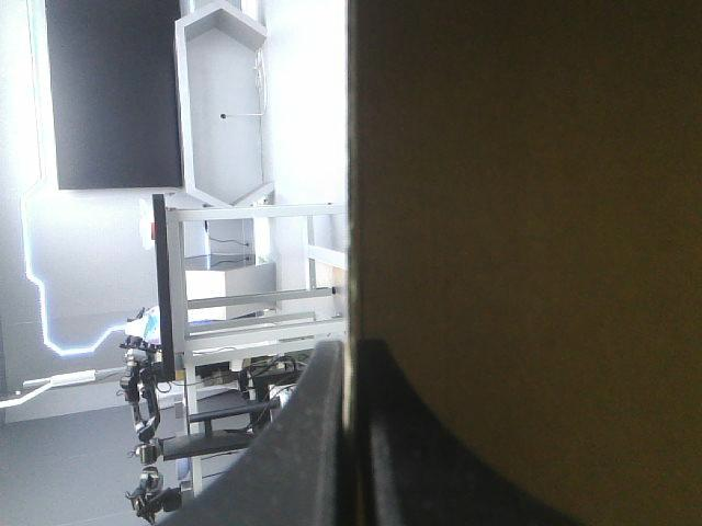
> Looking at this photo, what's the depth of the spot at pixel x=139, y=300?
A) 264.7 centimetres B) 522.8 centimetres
B
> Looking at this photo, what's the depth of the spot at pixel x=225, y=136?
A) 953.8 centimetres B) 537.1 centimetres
B
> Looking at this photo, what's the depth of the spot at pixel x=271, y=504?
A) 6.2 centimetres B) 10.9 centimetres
A
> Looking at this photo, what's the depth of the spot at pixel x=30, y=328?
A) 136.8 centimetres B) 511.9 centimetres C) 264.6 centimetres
B
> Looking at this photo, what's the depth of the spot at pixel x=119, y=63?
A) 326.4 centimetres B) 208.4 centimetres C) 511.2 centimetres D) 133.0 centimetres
C
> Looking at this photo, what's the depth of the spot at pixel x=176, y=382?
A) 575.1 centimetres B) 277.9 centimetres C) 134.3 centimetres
B
